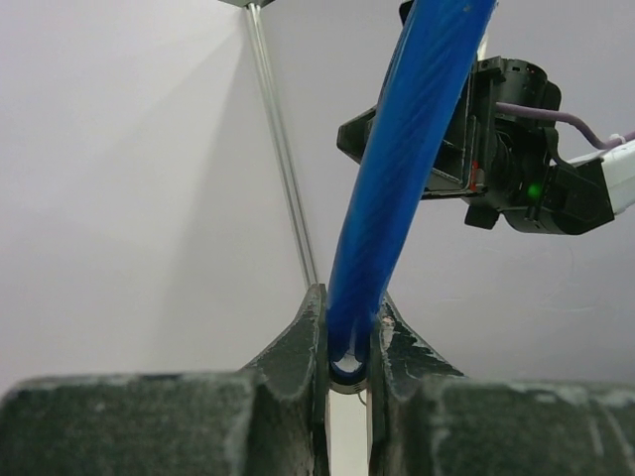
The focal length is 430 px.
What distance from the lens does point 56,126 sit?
708mm

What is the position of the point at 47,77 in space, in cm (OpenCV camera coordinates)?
(-41.9, -25.0, 70.6)

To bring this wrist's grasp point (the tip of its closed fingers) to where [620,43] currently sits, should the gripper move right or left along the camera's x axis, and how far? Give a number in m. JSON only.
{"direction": "right", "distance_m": 0.462}

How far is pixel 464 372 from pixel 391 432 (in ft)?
3.157

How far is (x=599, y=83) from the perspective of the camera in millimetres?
652

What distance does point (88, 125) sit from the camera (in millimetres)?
747

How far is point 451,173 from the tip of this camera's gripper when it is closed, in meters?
0.144

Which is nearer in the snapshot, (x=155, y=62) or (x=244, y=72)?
(x=155, y=62)

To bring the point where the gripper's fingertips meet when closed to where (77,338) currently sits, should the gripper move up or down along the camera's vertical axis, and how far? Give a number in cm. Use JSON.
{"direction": "down", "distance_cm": 13.7}

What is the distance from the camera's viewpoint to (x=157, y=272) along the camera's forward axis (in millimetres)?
808

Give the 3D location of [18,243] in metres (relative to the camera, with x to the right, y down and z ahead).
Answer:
(-0.426, 0.008, 0.653)

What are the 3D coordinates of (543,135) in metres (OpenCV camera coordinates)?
(0.188, -0.085, 0.339)

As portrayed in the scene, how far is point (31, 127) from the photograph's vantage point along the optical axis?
0.683 m

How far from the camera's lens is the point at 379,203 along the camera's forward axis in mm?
87

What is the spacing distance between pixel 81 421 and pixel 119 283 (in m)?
0.787

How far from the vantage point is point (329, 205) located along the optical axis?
106.6cm

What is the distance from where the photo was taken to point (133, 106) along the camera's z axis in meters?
0.810

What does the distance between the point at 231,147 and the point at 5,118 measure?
41.1 cm

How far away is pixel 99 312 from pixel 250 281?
0.324 metres

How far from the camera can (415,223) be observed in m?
0.913

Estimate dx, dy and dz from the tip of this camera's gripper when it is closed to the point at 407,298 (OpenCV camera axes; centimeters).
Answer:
(19.4, 12.0, 81.5)

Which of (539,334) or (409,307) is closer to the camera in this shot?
(539,334)

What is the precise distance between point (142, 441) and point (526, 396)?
0.030 metres

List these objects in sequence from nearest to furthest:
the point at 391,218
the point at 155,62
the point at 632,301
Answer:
the point at 391,218
the point at 632,301
the point at 155,62

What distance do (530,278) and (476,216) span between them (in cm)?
50.3

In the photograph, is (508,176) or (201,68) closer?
(508,176)

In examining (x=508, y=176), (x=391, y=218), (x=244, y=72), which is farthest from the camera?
(x=244, y=72)
